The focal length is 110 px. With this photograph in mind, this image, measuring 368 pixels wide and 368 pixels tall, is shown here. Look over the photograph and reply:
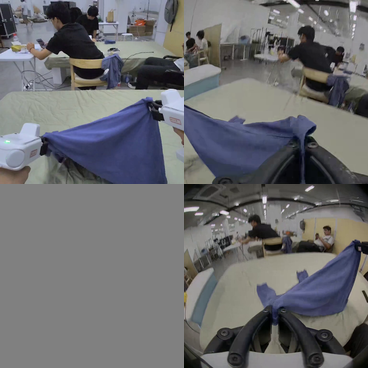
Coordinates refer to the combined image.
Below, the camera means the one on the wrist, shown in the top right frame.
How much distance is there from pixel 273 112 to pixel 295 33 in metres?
7.398

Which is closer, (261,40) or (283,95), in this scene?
(283,95)

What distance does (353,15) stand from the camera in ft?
13.387

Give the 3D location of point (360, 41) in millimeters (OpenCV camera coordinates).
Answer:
(4375, -2805, 4282)

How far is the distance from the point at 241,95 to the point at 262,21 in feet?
20.407

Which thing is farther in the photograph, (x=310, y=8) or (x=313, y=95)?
(x=310, y=8)

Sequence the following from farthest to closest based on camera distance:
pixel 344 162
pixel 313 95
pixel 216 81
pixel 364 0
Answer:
1. pixel 364 0
2. pixel 313 95
3. pixel 216 81
4. pixel 344 162

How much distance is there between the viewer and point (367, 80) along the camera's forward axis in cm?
206.3

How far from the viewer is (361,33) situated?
409.2 centimetres

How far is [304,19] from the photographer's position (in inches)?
240.00

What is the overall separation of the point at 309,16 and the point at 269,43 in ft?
10.603

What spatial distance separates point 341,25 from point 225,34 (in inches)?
245.17

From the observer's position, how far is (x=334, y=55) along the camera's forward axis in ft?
8.864

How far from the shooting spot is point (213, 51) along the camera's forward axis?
3.119 meters

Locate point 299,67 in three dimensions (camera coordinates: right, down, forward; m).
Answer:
(0.443, -0.475, 2.096)

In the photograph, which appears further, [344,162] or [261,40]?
[261,40]

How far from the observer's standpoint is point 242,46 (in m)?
4.865

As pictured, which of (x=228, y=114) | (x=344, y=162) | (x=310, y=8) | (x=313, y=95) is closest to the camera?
(x=344, y=162)

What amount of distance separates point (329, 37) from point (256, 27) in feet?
14.132

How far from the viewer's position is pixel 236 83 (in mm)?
1174

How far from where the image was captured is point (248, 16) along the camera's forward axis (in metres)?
4.850

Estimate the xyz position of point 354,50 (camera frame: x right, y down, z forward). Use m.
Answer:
(4.174, -2.348, 4.622)

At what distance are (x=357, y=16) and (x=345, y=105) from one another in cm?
579.0
